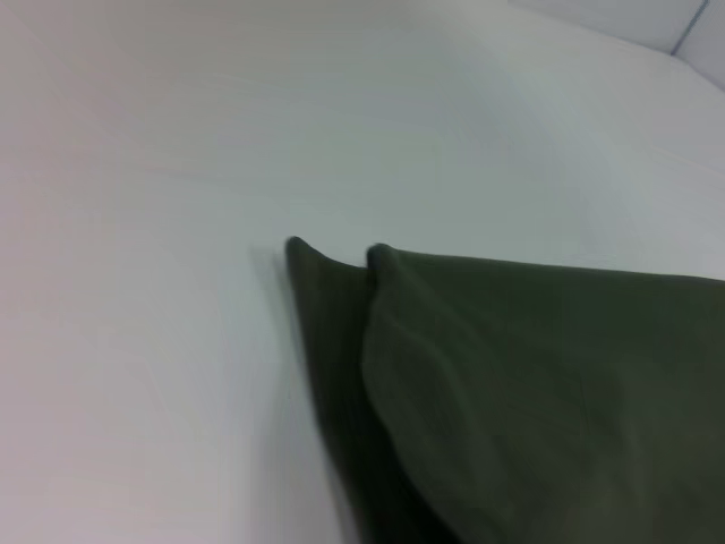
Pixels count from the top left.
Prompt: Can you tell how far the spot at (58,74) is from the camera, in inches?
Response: 16.2 inches

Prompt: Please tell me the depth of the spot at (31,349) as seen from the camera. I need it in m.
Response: 0.254 meters

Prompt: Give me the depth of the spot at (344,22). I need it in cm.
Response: 68.3 centimeters

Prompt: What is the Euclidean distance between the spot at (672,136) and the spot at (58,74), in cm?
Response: 65.1 centimeters

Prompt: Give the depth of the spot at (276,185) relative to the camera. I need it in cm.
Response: 40.1 centimeters

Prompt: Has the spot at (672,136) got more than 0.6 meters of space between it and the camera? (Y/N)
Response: Y

